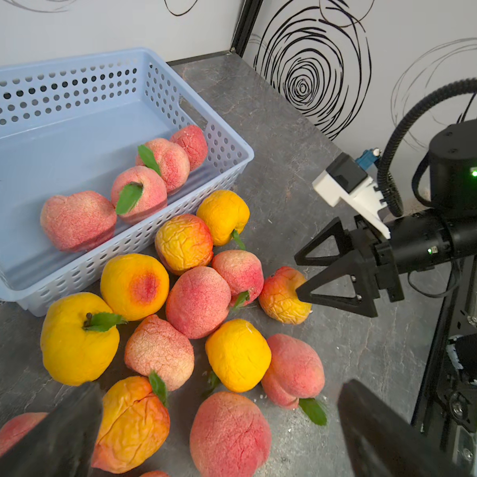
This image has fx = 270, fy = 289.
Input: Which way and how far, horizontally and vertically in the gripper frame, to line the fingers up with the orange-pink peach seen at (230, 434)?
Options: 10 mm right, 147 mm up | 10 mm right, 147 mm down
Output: 10 mm right, 147 mm down
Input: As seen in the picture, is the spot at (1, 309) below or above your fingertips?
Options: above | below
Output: above
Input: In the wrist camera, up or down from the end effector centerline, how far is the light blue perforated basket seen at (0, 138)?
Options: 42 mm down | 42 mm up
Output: 42 mm up
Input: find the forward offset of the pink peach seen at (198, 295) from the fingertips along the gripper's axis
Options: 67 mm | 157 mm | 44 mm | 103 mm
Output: 157 mm
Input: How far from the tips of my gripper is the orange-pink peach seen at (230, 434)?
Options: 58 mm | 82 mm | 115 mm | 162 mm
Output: 162 mm
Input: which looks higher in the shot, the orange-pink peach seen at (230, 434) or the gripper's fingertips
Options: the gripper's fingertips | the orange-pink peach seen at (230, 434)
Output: the gripper's fingertips
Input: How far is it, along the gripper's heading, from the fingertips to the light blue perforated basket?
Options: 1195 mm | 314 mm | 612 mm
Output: 314 mm
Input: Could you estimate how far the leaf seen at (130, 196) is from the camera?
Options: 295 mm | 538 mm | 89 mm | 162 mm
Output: 295 mm
